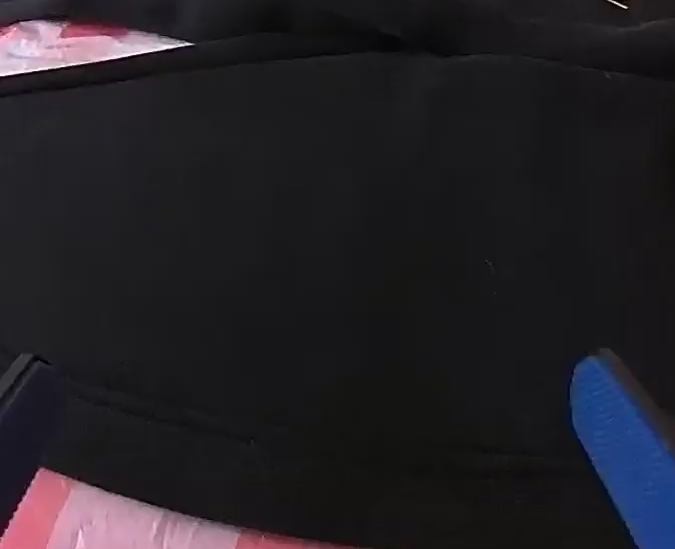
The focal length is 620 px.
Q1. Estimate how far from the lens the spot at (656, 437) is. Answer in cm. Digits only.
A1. 8.3

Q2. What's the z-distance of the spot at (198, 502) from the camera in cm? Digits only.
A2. 18.0

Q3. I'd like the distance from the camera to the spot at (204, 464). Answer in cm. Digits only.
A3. 18.8

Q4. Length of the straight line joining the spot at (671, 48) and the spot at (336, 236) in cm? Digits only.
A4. 22.7

